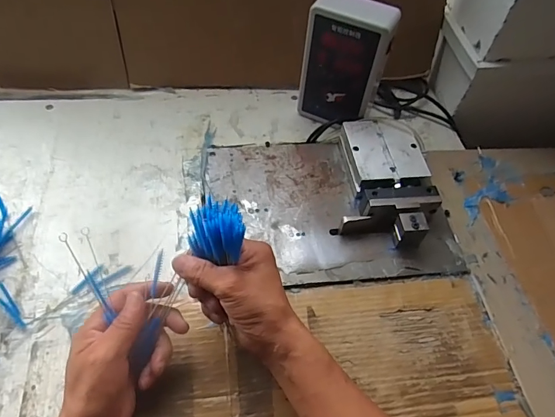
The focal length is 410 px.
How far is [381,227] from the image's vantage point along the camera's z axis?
51.8cm

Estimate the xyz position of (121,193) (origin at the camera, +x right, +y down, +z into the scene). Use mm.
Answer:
(-214, -20, 552)

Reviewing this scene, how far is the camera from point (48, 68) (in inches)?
26.47

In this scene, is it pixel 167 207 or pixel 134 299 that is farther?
pixel 167 207

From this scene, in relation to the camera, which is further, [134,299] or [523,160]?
[523,160]

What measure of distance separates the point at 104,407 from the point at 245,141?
1.344ft

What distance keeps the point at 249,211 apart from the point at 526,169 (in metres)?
0.426

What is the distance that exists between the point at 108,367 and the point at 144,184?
287 mm

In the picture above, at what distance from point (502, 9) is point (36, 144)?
68.4 centimetres

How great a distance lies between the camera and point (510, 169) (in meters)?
0.617

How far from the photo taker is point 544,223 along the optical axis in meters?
0.578

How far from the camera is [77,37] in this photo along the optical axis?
25.42 inches

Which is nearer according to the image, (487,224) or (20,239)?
(20,239)

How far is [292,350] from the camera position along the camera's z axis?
13.86 inches

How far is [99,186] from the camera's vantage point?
557 millimetres

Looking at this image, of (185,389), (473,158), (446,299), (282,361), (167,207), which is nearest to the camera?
(282,361)

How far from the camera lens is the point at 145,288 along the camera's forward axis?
14.88 inches

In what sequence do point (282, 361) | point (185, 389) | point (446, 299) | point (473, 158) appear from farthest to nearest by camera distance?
point (473, 158)
point (446, 299)
point (185, 389)
point (282, 361)

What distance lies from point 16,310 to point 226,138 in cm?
35.6

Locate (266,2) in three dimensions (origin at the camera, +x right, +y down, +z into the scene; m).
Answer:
(-0.018, -0.320, 0.631)

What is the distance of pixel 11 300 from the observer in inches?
17.36

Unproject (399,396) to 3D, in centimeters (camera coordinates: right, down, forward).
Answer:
(12.4, 19.1, 41.5)

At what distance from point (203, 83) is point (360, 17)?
0.301 metres
